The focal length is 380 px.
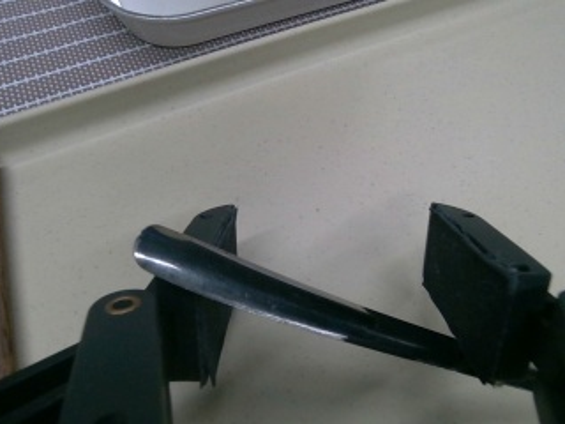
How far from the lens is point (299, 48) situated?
0.147 metres

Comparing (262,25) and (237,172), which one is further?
(262,25)

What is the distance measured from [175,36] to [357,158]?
8.6cm

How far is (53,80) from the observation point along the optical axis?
14.6cm

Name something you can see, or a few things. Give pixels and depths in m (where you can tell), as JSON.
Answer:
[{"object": "spoon", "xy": [271, 295]}, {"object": "tray", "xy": [410, 113], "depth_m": 0.141}]

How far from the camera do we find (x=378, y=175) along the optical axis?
128 millimetres

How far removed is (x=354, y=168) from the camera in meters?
0.129

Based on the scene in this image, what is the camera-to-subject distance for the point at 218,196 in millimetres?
123

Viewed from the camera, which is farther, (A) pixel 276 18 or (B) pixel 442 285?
(A) pixel 276 18

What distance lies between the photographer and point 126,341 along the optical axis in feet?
0.187

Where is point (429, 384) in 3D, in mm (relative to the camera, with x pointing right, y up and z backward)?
(39, -45, -99)

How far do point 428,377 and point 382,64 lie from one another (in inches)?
4.55

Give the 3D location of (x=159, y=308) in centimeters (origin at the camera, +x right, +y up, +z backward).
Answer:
(-2.2, -1.7, -6.9)

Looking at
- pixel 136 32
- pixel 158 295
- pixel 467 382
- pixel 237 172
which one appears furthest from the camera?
pixel 136 32

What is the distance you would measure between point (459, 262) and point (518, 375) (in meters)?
0.022

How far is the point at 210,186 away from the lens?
0.124m

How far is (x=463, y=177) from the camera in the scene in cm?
12.9

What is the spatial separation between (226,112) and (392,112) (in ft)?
0.200
